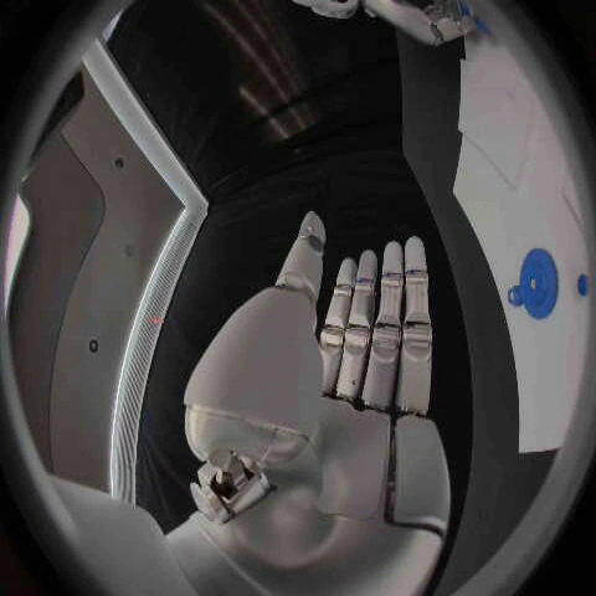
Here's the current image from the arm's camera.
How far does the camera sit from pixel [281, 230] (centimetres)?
Somewhere near 102.4 centimetres.
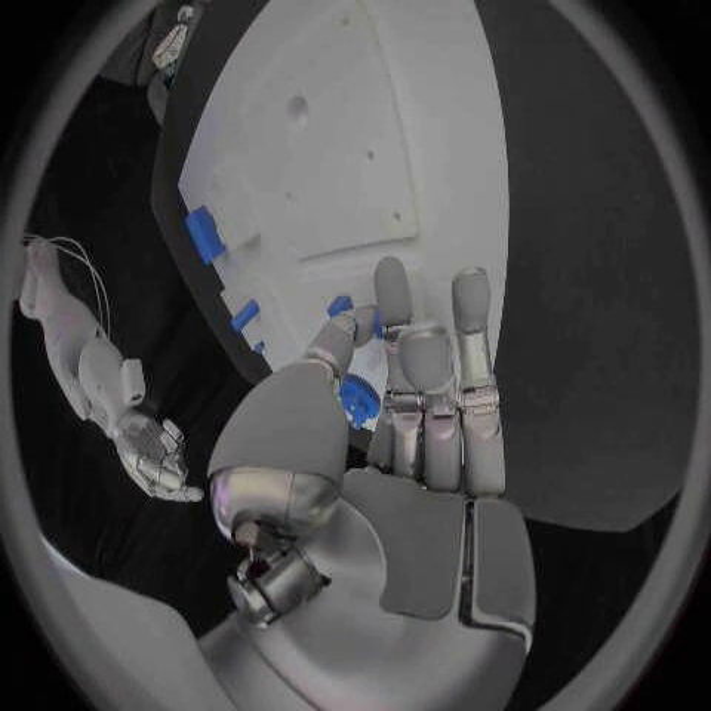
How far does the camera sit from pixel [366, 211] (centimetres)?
Somewhere near 10.9 centimetres.
